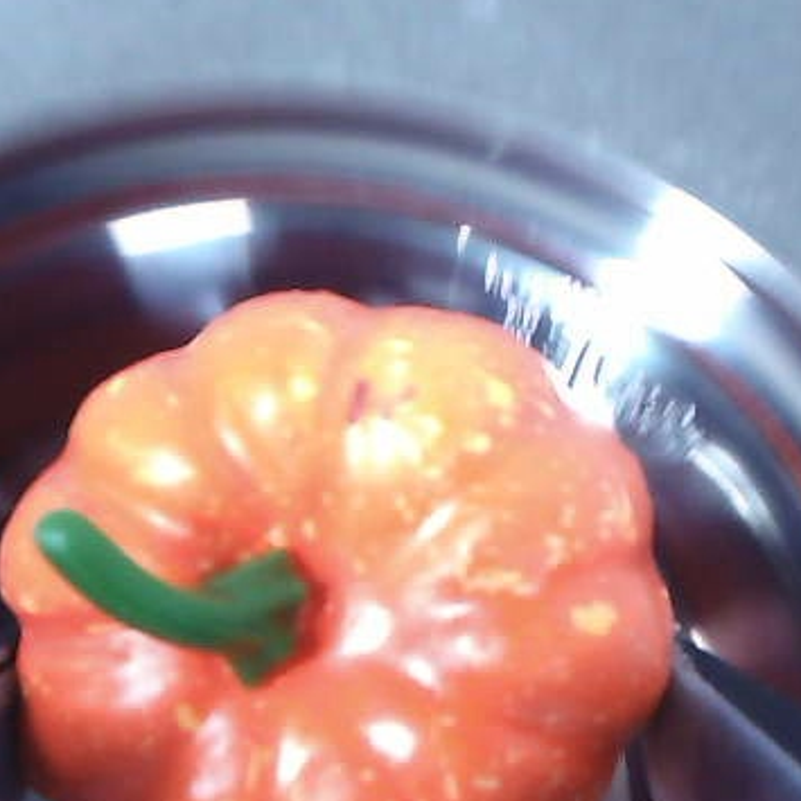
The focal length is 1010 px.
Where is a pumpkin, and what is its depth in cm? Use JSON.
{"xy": [346, 614], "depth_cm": 10.1}
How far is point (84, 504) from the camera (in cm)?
10.5
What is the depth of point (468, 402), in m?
0.103
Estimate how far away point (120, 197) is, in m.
0.192
